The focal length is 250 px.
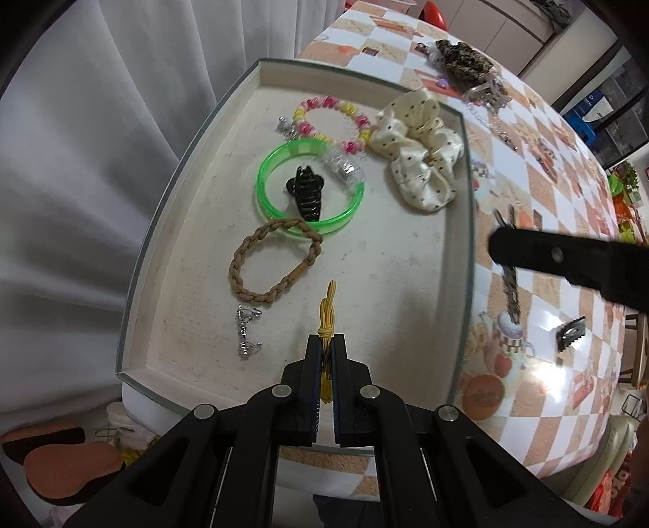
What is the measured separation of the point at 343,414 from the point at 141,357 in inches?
5.97

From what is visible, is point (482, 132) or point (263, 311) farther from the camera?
point (482, 132)

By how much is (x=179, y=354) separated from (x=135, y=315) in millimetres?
42

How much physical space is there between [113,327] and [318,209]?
60.4 centimetres

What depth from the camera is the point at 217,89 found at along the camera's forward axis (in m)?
0.392

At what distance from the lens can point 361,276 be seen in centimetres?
17.1

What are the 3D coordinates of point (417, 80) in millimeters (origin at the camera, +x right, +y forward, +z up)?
(118, 234, 256)

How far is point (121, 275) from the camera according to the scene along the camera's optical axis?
1.240 ft

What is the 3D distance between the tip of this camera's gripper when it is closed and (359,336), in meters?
0.040

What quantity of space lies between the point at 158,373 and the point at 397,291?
0.604ft

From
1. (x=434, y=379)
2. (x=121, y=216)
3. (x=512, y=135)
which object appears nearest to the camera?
(x=434, y=379)

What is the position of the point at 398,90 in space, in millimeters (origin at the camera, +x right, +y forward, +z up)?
(69, 185, 180)

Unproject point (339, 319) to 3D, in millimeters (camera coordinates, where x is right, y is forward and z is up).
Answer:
(8, 163, -28)

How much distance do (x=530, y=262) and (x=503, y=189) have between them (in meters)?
0.191

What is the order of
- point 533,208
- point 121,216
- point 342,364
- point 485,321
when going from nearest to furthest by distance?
point 342,364
point 485,321
point 533,208
point 121,216

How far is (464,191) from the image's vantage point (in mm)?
173

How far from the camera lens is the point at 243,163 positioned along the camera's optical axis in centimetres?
17.8

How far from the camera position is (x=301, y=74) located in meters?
0.185

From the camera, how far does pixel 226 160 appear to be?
0.178 meters

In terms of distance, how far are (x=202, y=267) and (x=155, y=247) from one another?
37mm

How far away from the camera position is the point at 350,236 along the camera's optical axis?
0.175 meters

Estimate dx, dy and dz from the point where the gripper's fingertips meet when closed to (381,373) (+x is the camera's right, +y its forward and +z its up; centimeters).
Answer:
(3.8, 3.0, -3.1)

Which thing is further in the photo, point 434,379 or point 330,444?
point 434,379

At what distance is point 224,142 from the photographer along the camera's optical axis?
0.181m

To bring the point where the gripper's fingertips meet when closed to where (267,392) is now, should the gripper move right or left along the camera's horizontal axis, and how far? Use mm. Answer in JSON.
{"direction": "left", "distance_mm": 19}

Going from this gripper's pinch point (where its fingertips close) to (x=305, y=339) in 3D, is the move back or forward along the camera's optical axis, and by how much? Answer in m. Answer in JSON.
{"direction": "forward", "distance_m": 0.028}

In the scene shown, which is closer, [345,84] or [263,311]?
[263,311]
